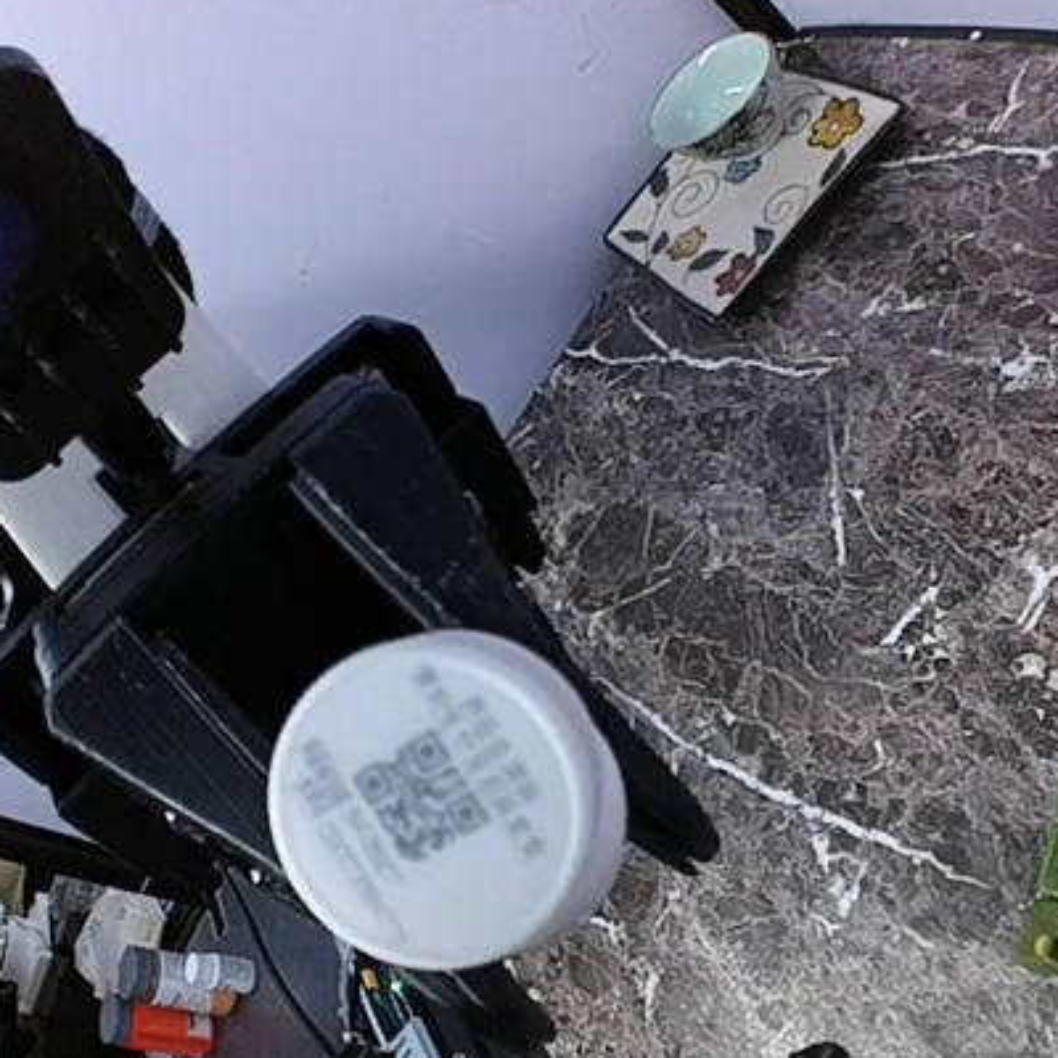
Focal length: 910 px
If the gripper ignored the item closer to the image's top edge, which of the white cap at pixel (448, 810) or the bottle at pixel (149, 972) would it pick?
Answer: The bottle
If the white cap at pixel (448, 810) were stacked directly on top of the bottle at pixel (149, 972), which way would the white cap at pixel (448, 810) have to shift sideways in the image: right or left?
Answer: Left
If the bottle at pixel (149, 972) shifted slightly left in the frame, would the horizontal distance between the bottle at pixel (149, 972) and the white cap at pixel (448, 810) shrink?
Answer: No
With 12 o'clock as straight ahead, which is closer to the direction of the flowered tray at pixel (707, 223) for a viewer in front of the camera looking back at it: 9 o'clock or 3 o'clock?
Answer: 9 o'clock
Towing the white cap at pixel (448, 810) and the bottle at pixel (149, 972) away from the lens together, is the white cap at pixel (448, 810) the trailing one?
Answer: Yes
